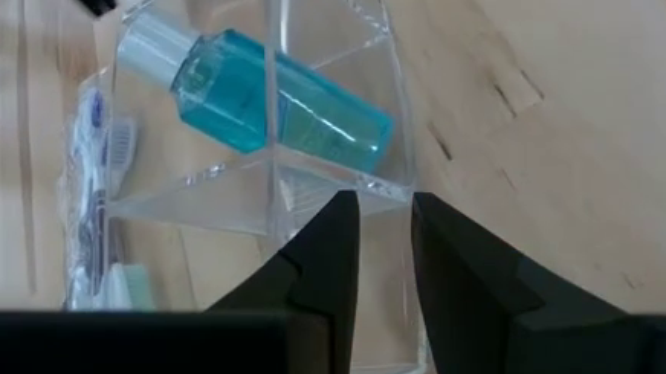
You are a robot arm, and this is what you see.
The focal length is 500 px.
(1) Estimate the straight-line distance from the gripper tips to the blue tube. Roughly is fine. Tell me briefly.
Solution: Something like 3 inches.
